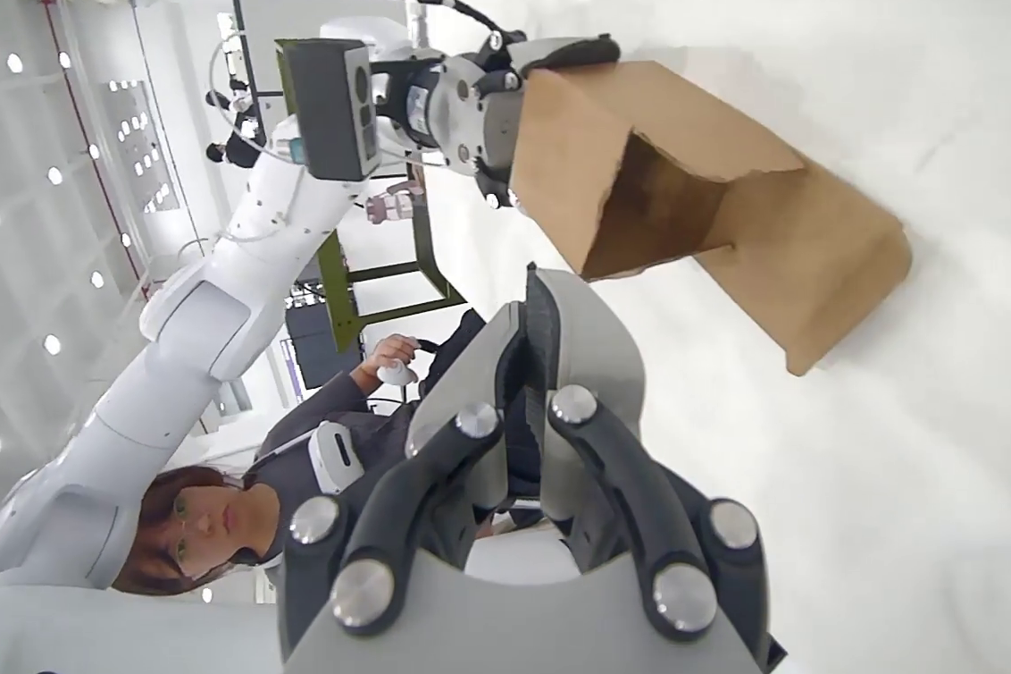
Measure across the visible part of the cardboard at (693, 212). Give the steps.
True span ~ 19.1 cm
Edge pixels: (522, 112), (867, 314)
Apparent span = sqrt((867 - 522)**2 + (314 - 112)**2) = 400 px
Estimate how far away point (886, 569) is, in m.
0.191
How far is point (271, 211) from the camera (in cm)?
36.9
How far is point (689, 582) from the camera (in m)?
0.055
